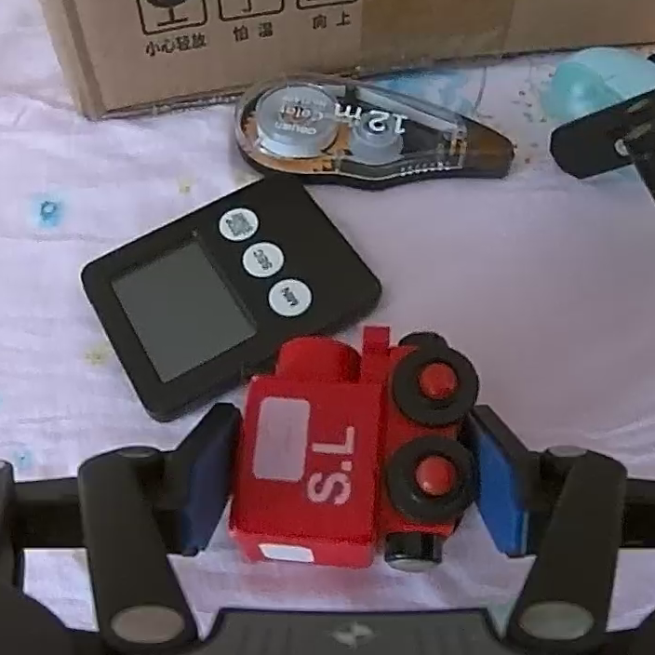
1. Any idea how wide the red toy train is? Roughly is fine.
Approximately 45 millimetres.
